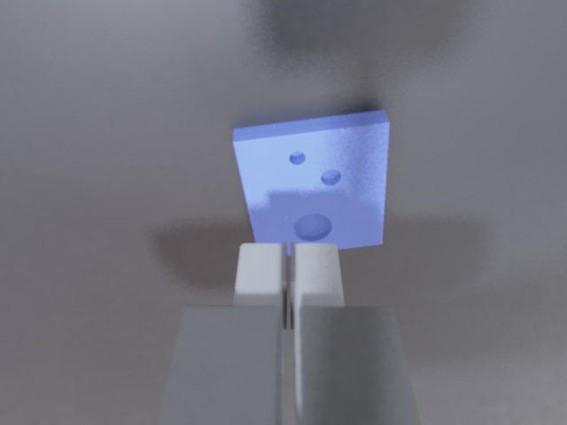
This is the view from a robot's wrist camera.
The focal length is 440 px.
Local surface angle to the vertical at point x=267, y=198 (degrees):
90
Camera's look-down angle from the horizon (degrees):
48
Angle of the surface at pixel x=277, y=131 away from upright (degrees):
0
